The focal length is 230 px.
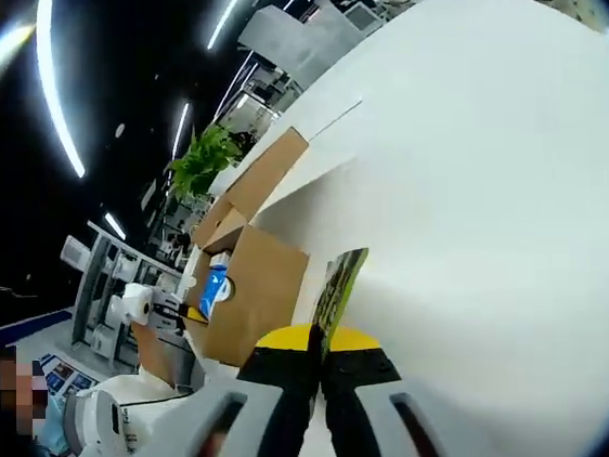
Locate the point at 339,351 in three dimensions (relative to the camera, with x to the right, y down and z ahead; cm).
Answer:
(1.4, 4.9, 8.0)

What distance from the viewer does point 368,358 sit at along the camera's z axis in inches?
2.89

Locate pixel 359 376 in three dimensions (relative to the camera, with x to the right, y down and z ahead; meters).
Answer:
(0.018, 0.050, 0.064)

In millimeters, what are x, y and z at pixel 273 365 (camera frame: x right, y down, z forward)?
(-12, 51, 72)

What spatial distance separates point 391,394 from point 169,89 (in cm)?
430.7

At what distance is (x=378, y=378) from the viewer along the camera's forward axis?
61mm

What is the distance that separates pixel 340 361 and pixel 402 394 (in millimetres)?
28

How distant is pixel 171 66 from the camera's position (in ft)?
7.757

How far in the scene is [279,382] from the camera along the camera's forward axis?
0.206 ft

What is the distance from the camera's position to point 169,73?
245.0cm

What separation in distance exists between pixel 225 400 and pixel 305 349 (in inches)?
1.70

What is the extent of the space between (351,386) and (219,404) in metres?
0.041

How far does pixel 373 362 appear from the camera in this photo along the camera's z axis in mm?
71

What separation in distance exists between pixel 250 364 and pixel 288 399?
2.3 centimetres

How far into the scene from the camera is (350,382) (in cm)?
6.1

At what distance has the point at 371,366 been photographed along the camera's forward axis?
0.225 feet

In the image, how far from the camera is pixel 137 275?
1.857 m
